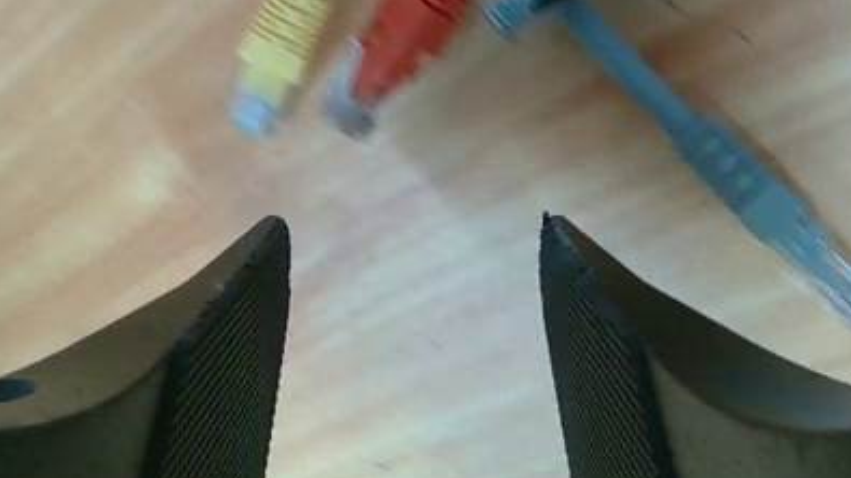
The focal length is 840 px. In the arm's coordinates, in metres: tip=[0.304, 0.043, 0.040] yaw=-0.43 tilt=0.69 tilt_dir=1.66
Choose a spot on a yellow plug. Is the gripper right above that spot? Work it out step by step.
Yellow plug: pixel (285, 31)
Where the gripper would land: (464, 191)
Gap right in the image ≈ -0.035 m
Gap up in the image ≈ 0.032 m
Image right, in the arm's axes = (cos(yaw), sin(yaw)) = (cos(-0.43), sin(-0.43)) = (0.909, -0.417)
Image up, in the arm's axes = (-sin(yaw), cos(yaw)) = (0.417, 0.909)
Move = gap right × image right + gap up × image up = -0.035 × (0.909, -0.417) + 0.032 × (0.417, 0.909) = (-0.018, 0.044) m
New position = tip + move = (0.304, 0.043) + (-0.018, 0.044) = (0.286, 0.087) m
Length of the move = √((-0.018)² + 0.044²) = 0.048 m
Lined up (within 0.02 m)? 0.048 ≥ 0.02, so no
